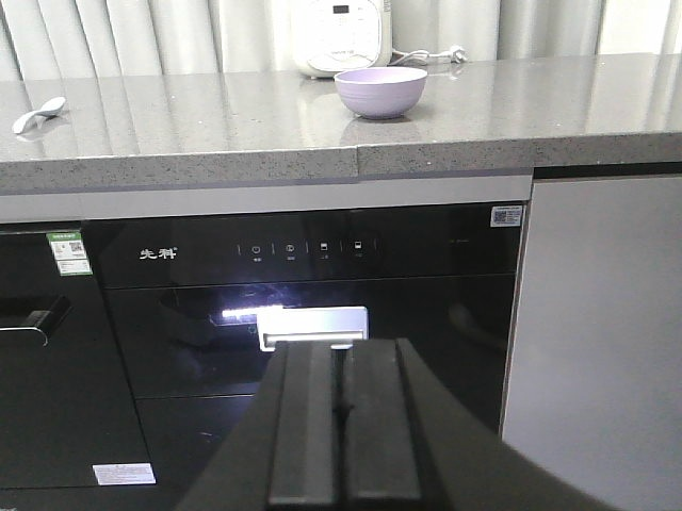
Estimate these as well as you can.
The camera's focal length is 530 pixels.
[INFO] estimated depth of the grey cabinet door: 80 cm
